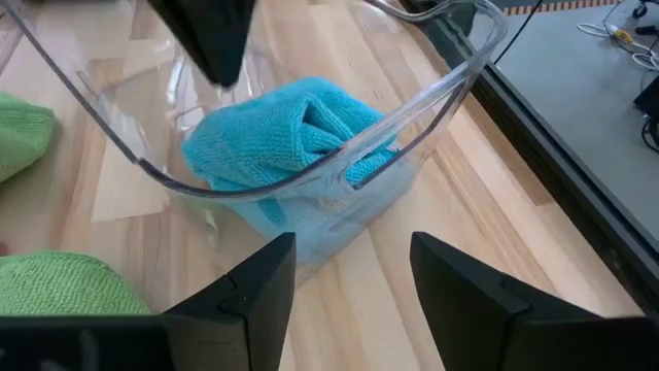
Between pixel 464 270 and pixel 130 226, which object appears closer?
pixel 464 270

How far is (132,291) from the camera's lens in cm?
15.5

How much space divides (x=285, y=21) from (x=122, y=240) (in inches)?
10.77

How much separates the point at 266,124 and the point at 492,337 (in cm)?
12.3

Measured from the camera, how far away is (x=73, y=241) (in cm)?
19.2

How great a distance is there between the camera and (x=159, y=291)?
0.177 meters

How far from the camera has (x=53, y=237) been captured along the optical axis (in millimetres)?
192

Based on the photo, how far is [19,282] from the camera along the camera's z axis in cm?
13.7

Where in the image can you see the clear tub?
(432, 98)

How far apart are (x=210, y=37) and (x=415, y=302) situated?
0.165m

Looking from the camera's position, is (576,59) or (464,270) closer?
(464,270)

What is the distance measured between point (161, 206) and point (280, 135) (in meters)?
0.108

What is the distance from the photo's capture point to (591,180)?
0.210 meters

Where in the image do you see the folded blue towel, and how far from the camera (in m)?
(293,139), 0.149 m

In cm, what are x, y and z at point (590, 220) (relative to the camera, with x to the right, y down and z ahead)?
(16.1, 2.0, 20.2)

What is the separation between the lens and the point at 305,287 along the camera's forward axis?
0.183 metres

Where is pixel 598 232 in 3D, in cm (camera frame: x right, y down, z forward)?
(16.2, 2.7, 19.8)

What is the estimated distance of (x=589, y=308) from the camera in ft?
0.594

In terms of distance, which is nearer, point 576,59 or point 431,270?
point 431,270
